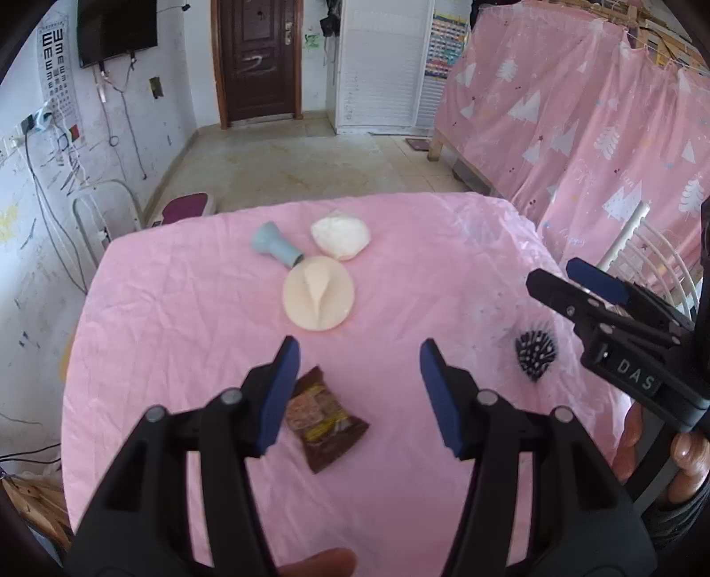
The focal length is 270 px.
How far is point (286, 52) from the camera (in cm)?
193.5
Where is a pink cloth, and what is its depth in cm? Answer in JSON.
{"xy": [183, 309], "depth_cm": 21.1}
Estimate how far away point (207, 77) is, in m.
1.851
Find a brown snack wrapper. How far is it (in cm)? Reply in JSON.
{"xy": [316, 417], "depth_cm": 15.4}
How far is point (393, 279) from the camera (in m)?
0.249
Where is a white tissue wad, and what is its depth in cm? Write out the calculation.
Position in the image: (341, 235)
Opposite edges: (320, 248), (364, 222)
Span in pixels = sqrt((364 - 320)^2 + (248 - 222)^2) = 51 px
True span: about 4.8 cm
Depth = focal length * true span / span in pixels = 270 * 4.8 / 51 = 25.4 cm
